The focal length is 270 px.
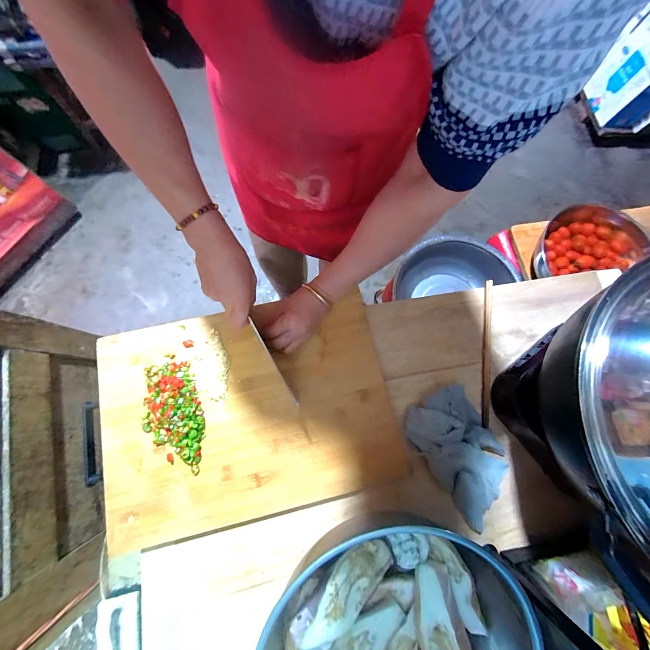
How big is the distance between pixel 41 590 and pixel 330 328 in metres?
0.78

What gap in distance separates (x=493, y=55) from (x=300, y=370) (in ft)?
1.31

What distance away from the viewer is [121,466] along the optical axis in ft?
1.37

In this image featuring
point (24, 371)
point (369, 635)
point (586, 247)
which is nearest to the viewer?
point (369, 635)

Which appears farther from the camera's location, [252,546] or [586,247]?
[586,247]

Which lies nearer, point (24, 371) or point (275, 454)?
point (275, 454)

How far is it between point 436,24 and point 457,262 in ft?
2.71

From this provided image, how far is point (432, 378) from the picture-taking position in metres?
0.47

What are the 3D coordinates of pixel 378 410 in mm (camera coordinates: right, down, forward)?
(86, 137, 439)

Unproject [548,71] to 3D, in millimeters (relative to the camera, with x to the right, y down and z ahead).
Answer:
(148, -167, 181)

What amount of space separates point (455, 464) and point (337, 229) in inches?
20.07

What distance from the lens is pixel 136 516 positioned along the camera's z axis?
0.40 metres

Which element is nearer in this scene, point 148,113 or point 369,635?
point 148,113

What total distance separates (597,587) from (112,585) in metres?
0.72

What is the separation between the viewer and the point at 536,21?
0.16 m

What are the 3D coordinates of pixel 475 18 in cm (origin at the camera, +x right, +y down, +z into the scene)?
(9.4, -19.0, 17.0)

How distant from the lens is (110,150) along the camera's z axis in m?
1.55

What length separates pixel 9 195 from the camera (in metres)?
1.10

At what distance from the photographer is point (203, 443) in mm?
424

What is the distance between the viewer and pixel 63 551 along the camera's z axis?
1.986 feet

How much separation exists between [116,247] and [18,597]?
4.419 feet

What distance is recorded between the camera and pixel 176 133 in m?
0.30

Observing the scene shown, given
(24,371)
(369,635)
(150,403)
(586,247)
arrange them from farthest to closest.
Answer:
(586,247)
(24,371)
(150,403)
(369,635)
